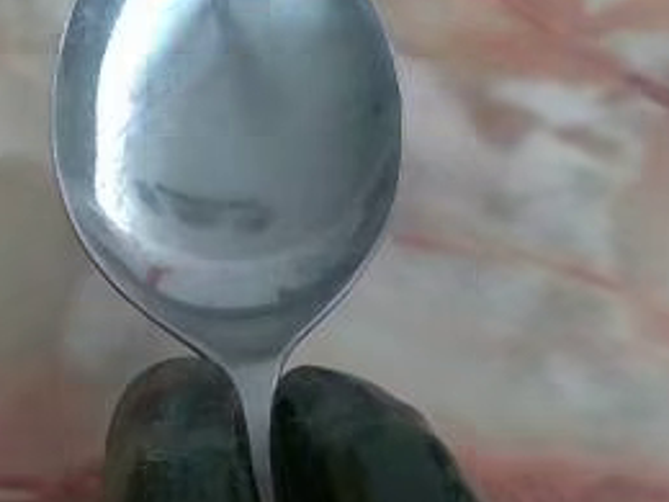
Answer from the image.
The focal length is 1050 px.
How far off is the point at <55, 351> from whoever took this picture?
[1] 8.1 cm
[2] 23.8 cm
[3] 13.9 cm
[3] 13.9 cm

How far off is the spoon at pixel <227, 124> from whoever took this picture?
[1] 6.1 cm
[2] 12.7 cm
[2] 12.7 cm

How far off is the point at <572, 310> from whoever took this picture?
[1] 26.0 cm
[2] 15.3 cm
[2] 15.3 cm

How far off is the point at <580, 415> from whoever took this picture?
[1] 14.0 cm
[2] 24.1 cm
[1] 14.0 cm

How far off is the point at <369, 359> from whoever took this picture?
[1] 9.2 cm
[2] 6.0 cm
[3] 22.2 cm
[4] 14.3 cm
[4] 14.3 cm

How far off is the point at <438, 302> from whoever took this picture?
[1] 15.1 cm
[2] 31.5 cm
[1] 15.1 cm

